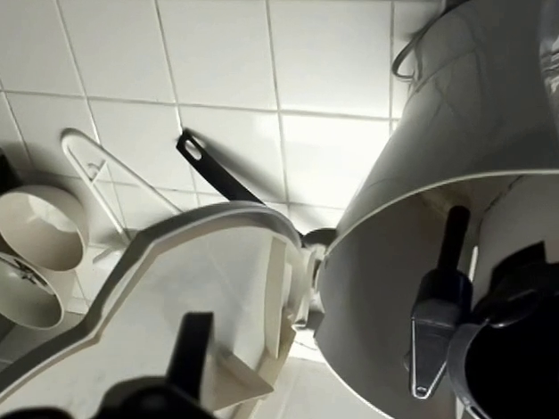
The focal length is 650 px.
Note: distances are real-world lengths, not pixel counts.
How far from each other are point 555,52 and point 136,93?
409mm

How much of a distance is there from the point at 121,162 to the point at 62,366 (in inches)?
21.50

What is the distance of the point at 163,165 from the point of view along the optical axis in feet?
2.431

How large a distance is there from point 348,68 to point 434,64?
0.130 m

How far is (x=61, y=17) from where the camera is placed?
0.669 m

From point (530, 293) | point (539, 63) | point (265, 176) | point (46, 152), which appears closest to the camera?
point (530, 293)

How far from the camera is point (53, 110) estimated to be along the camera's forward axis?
746mm

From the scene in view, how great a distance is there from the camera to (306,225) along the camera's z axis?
0.726 m

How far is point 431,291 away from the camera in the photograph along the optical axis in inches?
13.12

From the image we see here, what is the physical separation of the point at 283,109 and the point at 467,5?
202 millimetres

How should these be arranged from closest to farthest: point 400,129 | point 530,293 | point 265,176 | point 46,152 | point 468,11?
point 530,293 < point 400,129 < point 468,11 < point 265,176 < point 46,152

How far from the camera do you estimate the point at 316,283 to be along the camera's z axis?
1.203 ft

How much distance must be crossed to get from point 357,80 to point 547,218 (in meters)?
0.306

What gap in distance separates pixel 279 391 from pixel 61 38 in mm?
481

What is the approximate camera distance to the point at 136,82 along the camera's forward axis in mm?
687

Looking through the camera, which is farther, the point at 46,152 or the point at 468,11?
the point at 46,152

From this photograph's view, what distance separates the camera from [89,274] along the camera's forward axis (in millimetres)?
896

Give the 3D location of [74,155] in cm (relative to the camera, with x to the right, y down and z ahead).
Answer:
(-24.2, -6.3, 77.3)

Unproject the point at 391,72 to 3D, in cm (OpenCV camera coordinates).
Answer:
(9.9, -12.1, 59.1)

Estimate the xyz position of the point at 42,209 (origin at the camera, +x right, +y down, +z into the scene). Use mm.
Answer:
(-296, 1, 814)

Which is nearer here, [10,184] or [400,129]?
[400,129]

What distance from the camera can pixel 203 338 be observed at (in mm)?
137

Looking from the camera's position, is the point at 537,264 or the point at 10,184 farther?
the point at 10,184
